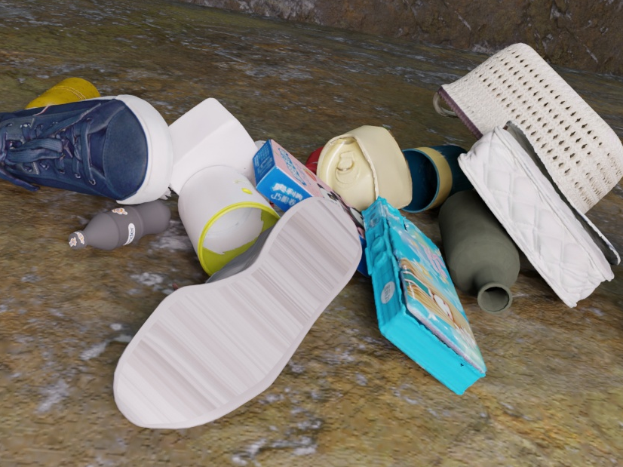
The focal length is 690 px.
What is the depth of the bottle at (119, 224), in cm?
66.3
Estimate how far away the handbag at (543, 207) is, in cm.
71.8
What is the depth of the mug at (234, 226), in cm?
66.2
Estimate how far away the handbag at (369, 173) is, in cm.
82.5
